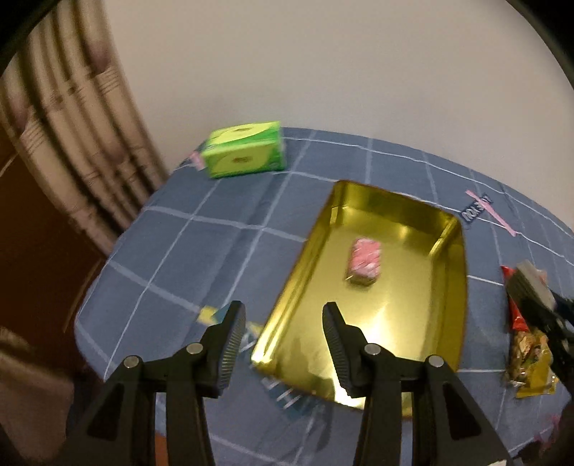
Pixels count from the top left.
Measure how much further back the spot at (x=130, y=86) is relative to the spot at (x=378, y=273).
0.232 m.
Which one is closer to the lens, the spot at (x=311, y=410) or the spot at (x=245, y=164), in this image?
The spot at (x=311, y=410).
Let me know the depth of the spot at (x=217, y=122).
0.512 m.
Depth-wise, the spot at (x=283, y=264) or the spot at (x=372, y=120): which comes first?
The spot at (x=283, y=264).
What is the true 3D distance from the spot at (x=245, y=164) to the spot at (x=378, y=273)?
0.266 m.
